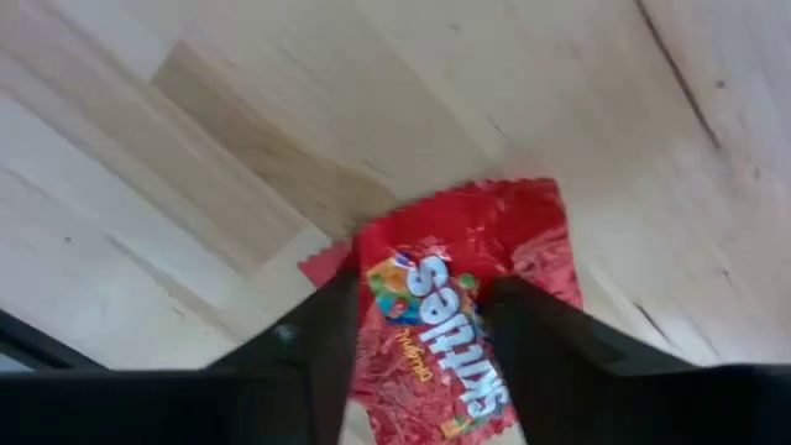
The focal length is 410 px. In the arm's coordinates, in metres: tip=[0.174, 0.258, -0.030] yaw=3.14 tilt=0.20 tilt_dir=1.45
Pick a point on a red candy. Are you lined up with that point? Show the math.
Red candy: pixel (464, 324)
Spot straight below the gripper: (432, 288)
Gap right in the picture ≈ 0.008 m
Gap up in the picture ≈ -0.006 m
Picture right, in the arm's axes = (cos(yaw), sin(yaw)) = (cos(3.14), sin(3.14)) = (-1.000, 0.002)
Picture up, in the arm's axes = (-sin(yaw), cos(yaw)) = (-0.002, -1.000)
Move = gap right × picture right + gap up × picture up = 0.008 × (-1.000, 0.002) + (-0.006) × (-0.002, -1.000) = (-0.008, 0.006) m
Target = tip + move = (0.174, 0.258) + (-0.008, 0.006) = (0.166, 0.264) m
Distance to move = √((-0.008)² + 0.006²) = 0.010 m
Lined up (within 0.02 m)? 0.010 < 0.02, so yes
